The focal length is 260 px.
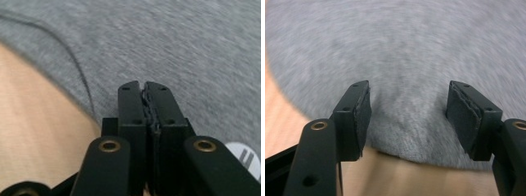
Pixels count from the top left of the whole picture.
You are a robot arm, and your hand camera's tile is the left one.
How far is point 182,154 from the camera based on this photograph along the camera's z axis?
0.239 ft

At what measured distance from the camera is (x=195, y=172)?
6.5cm

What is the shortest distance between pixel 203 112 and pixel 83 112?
0.07 meters

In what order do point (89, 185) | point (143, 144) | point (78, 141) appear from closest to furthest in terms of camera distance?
point (89, 185) < point (143, 144) < point (78, 141)

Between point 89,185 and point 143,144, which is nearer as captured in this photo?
point 89,185

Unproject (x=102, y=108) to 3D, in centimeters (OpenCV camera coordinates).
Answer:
(-1.7, 0.6, 15.6)

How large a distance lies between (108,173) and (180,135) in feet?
0.09

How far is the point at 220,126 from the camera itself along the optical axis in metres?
0.16

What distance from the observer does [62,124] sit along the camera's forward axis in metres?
0.15

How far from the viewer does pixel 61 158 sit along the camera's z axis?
0.488ft

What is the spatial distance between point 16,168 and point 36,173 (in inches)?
0.47

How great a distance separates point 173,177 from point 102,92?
3.44 inches

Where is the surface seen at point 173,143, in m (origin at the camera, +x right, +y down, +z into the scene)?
(0.013, 0.013, 0.078)

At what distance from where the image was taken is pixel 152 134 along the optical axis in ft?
0.27

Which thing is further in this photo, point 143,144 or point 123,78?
point 123,78

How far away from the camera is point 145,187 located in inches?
3.33

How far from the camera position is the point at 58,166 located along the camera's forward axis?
5.78 inches
